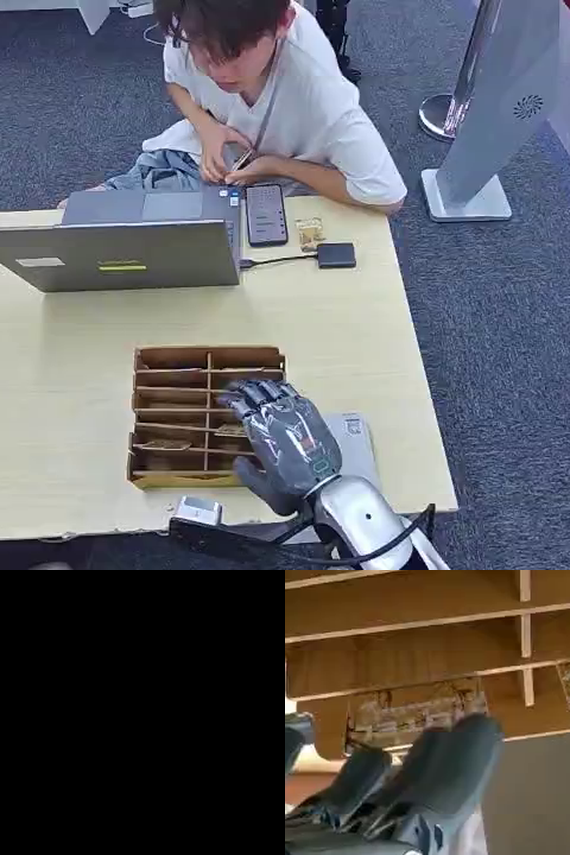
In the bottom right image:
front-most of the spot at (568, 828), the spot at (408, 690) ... spot at (408, 690)
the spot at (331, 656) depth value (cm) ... 23
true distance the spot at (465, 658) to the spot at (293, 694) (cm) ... 7
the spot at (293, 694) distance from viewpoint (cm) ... 23
